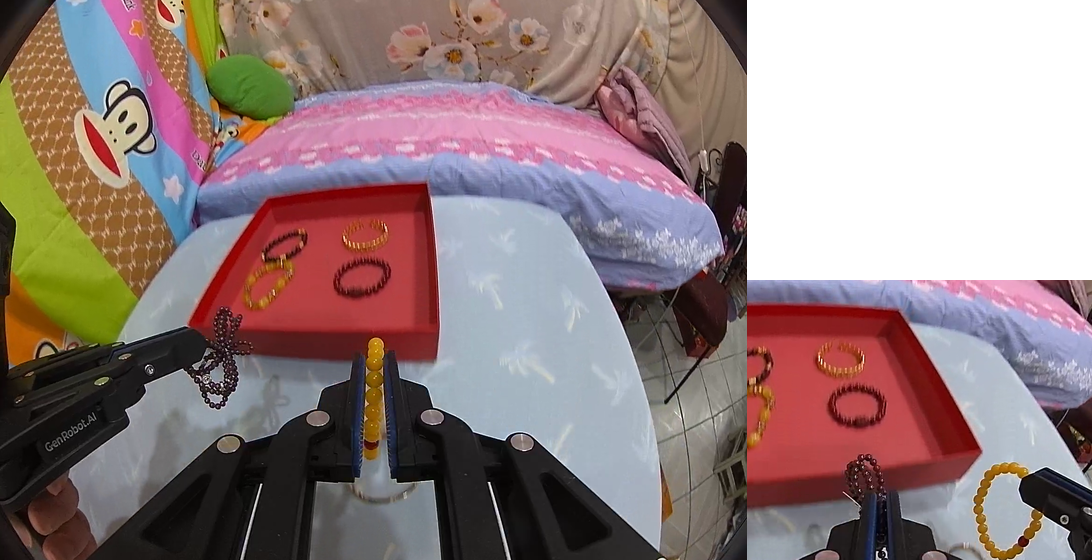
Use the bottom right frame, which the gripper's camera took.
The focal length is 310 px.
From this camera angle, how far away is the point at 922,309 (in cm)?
50.1

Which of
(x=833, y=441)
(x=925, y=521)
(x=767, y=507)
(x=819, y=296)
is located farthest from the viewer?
(x=819, y=296)

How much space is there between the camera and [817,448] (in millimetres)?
268

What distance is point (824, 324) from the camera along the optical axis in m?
0.37

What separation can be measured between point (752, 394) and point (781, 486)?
135 millimetres

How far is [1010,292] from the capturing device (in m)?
0.73

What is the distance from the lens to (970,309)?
0.55 metres

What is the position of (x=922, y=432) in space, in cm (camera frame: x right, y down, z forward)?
(0.3, 1.3, 32.7)

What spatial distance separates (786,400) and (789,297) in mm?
203

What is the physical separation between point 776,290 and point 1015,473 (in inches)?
15.90

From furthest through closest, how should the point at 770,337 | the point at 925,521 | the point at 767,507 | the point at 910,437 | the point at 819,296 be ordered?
1. the point at 819,296
2. the point at 770,337
3. the point at 910,437
4. the point at 925,521
5. the point at 767,507

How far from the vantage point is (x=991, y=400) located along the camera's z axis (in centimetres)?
41.2

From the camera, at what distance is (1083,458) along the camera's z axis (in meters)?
1.57

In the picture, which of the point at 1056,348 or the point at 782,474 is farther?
the point at 1056,348

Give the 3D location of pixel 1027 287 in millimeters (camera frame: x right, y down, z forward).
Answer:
(350, -408, 857)

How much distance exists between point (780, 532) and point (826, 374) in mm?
191

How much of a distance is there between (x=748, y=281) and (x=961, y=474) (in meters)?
0.39

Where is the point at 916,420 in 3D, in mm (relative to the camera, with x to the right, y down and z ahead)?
(-3, 0, 336)

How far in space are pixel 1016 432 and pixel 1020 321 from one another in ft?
1.06

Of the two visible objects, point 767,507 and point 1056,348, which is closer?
point 767,507

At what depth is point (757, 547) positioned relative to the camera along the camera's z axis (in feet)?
0.63

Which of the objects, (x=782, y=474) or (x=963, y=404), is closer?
(x=782, y=474)

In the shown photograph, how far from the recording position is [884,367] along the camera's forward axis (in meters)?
0.38
